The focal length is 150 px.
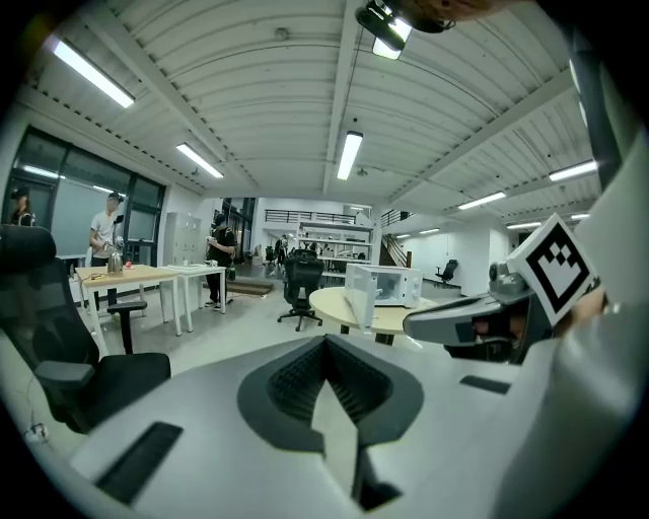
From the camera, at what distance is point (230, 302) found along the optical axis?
9.056ft

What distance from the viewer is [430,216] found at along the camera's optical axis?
435.2cm

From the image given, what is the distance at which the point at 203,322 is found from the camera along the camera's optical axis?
179.5 centimetres

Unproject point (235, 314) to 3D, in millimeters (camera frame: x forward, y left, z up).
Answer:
(2288, 1471, -901)

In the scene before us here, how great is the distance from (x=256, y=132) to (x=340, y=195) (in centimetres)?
271.2

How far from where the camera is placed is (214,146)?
6.251 feet

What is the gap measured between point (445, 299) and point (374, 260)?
2.641 meters

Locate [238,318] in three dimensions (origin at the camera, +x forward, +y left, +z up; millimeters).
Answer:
(2167, 1344, -917)

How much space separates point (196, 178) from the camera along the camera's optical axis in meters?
3.256

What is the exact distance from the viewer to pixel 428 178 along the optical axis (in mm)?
2522

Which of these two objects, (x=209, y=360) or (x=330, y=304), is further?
(x=209, y=360)

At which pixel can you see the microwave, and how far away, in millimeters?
(394, 284), 1005 millimeters

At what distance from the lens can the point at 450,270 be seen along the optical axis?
4.570 m

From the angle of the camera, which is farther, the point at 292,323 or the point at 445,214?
the point at 445,214

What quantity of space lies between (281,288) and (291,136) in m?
3.708

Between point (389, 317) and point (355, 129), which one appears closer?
point (389, 317)

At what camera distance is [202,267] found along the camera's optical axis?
192.6 centimetres

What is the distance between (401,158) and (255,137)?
2.573m
